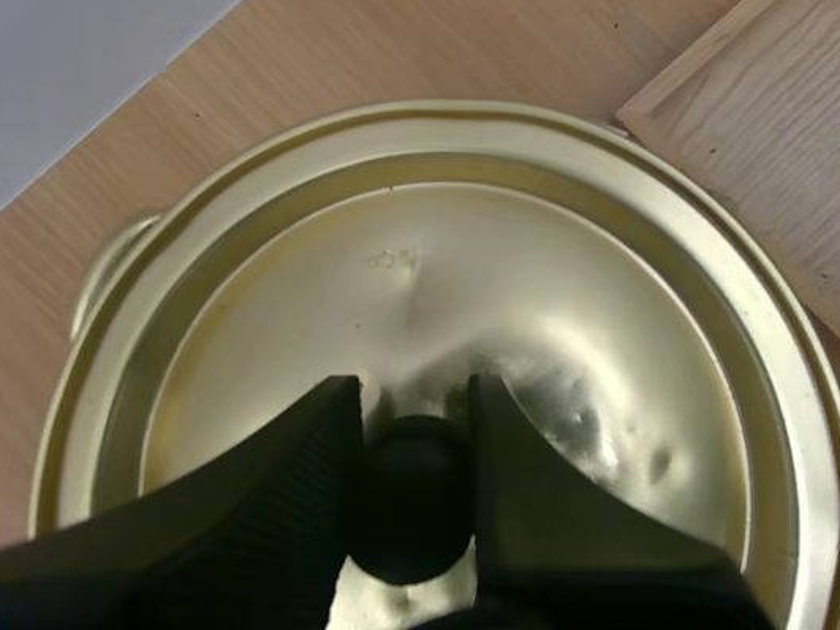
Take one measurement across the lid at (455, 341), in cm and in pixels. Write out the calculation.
Real size ≈ 17.0 cm
Opposite edges: (99, 296), (835, 389)
Apparent size = sqrt((835 - 99)^2 + (389 - 296)^2) = 742 px
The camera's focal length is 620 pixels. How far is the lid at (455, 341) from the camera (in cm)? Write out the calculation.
Depth = focal length * real size / apparent size = 620 * 17.0 / 742 = 14.2 cm
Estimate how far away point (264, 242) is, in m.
0.145
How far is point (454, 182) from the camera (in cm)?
14.6
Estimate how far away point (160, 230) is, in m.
0.140
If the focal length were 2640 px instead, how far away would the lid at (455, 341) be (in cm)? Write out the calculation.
Depth = focal length * real size / apparent size = 2640 * 17.0 / 742 = 60.5 cm
